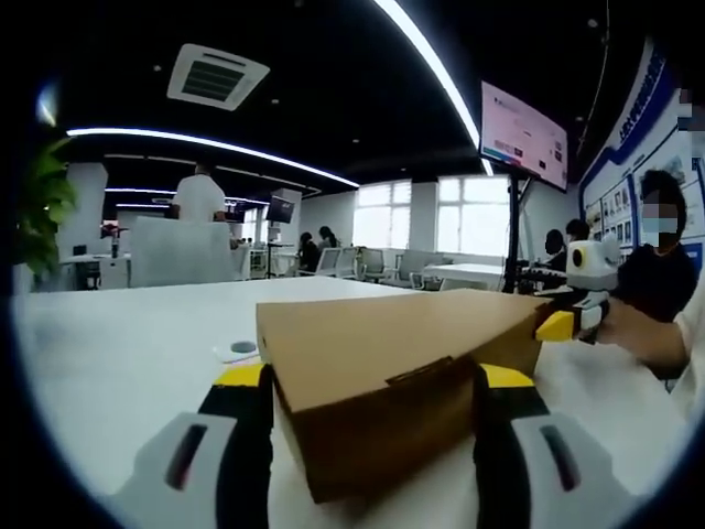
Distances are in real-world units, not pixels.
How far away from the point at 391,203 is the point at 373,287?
16.379 feet

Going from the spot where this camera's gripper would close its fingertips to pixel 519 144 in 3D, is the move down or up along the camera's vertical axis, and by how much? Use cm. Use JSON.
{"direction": "up", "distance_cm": 56.4}

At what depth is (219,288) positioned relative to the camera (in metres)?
0.656

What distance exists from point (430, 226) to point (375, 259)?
1.513 metres

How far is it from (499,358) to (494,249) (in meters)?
4.856

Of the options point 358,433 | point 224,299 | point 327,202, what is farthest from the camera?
point 327,202

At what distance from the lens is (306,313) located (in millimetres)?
180

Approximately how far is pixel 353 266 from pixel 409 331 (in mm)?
3869

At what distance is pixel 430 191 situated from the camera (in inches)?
198.33

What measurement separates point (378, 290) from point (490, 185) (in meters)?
4.674

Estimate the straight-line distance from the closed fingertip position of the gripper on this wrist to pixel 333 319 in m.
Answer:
0.054

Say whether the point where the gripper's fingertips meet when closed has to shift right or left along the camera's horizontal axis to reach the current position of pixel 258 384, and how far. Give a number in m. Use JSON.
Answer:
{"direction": "left", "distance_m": 0.046}

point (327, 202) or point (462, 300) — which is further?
point (327, 202)

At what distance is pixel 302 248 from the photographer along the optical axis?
3282mm

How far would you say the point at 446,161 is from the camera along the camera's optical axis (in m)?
4.153

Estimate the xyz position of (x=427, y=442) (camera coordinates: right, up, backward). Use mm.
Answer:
(34, -101, -104)

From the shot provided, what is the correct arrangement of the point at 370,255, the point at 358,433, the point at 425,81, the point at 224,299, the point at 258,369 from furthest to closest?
the point at 370,255 → the point at 425,81 → the point at 224,299 → the point at 258,369 → the point at 358,433

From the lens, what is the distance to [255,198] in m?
5.331

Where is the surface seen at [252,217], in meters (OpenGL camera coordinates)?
(-3.048, 1.320, -5.422)

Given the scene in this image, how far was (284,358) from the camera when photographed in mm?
102

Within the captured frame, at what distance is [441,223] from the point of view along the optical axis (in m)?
4.945

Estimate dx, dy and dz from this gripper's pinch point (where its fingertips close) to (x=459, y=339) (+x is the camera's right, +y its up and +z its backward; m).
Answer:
(0.058, 0.007, -0.005)

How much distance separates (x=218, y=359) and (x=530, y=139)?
1.226 meters

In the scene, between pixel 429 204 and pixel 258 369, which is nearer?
pixel 258 369

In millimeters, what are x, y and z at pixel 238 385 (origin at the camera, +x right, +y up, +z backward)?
(-57, -51, -80)

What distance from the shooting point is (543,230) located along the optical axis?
3600 mm

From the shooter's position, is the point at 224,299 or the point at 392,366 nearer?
the point at 392,366
